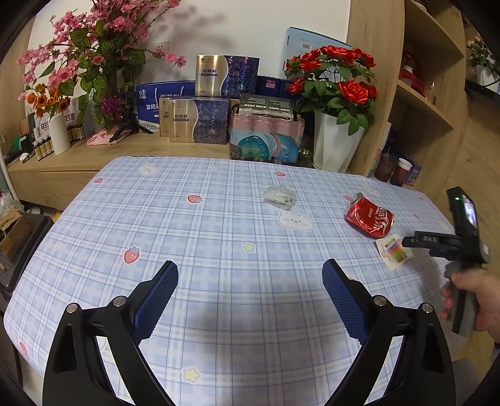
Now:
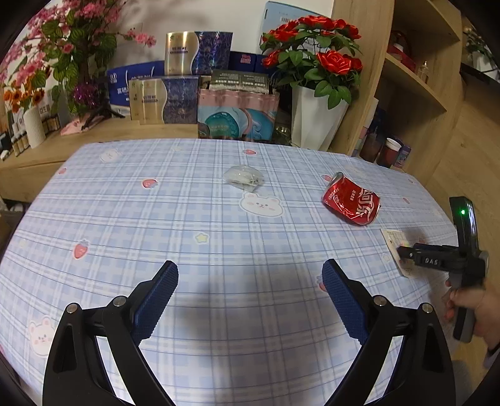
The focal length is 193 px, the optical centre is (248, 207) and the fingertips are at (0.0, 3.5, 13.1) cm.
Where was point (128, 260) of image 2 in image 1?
[184, 266]
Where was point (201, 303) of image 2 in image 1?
[254, 300]
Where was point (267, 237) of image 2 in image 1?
[302, 247]
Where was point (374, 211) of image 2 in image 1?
[388, 226]
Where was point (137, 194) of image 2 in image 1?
[183, 207]
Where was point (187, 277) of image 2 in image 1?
[239, 279]
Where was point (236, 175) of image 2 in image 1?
[273, 195]
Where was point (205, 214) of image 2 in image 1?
[250, 228]
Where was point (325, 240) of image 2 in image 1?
[349, 250]
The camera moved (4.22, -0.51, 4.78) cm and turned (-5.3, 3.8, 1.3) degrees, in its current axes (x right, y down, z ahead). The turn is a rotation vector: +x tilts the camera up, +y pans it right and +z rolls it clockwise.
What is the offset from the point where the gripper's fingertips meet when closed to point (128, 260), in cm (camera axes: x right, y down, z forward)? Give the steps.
Same point in image 1: (184, 266)
Lens distortion: too large to triangulate
Depth by eye ≈ 18.9 cm
Right of the camera ≈ -14.1 cm
Down from the camera ≈ 6.2 cm
Offset = (right, down, depth) - fingertips = (-14.1, 6.2, 18.9) - (0.0, 3.5, 13.1) = (-14.1, 2.7, 5.8) cm
Between the fingers? no
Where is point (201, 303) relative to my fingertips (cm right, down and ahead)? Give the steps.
Same point in image 1: (254, 300)
Lens distortion: too large to triangulate
Depth by eye ≈ 17.3 cm
Right of the camera ≈ -4.8 cm
Down from the camera ≈ 9.6 cm
Offset = (right, down, depth) - fingertips = (-4.8, 9.6, 17.3) - (0.0, 3.5, 13.1) = (-4.8, 6.1, 4.2) cm
Between the fingers? no
